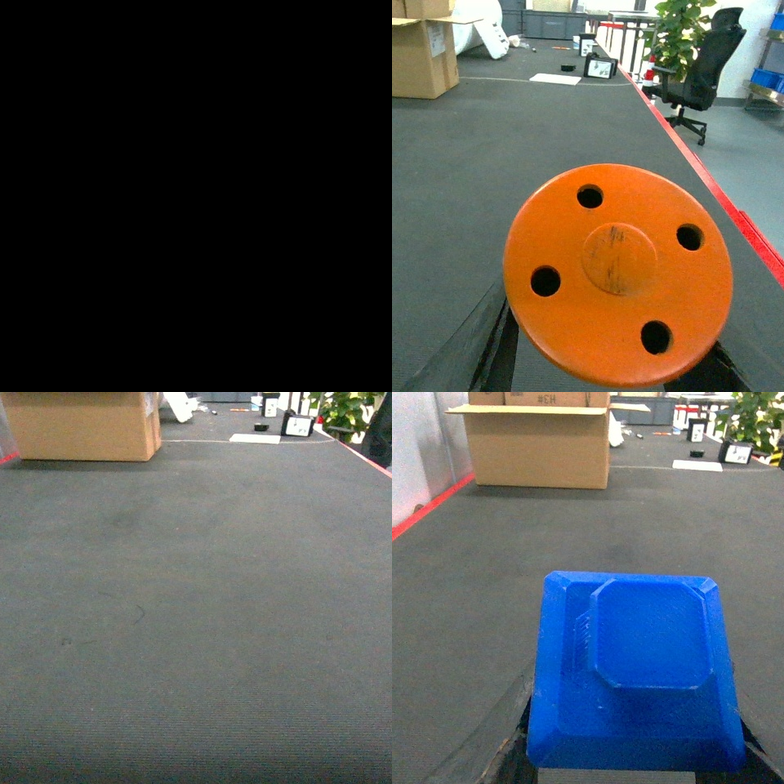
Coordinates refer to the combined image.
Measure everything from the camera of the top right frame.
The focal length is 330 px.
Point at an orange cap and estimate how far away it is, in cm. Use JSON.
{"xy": [617, 282], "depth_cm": 6.6}
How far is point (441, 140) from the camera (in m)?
0.850
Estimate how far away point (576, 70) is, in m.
1.665
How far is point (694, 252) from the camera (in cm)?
6.7
